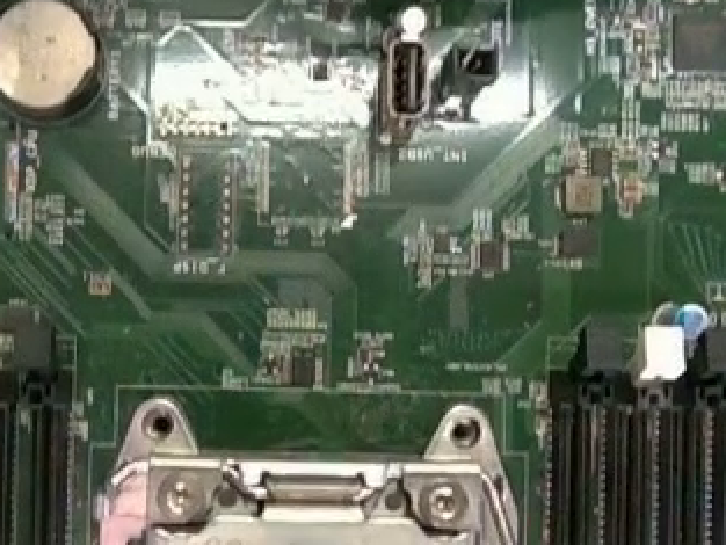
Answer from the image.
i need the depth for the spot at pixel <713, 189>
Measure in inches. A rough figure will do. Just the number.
7

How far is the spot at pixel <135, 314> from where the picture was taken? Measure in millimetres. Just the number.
165

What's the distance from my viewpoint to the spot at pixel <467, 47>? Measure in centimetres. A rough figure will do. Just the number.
17

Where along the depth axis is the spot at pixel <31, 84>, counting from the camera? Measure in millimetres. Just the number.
162

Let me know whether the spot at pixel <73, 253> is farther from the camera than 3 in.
Yes.

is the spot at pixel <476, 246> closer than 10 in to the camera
Yes.

